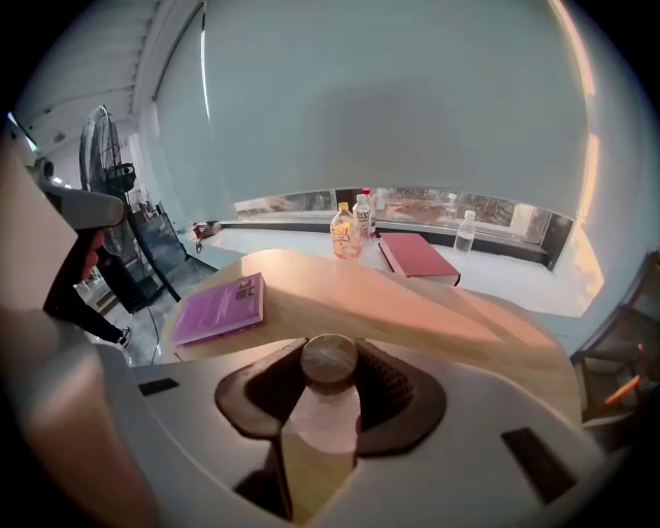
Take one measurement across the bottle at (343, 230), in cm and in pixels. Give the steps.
True span: about 8.7 cm
Opposite edges: (331, 232), (357, 228)
Apparent span = sqrt((357 - 331)^2 + (232 - 228)^2) = 26 px
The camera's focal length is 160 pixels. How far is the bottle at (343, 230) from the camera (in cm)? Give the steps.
Depth = focal length * true span / apparent span = 160 * 8.7 / 26 = 53.5 cm
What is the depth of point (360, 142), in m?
0.43
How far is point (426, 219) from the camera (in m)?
0.69
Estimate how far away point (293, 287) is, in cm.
38.8
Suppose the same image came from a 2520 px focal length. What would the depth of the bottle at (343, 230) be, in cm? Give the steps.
Depth = focal length * true span / apparent span = 2520 * 8.7 / 26 = 843.2 cm
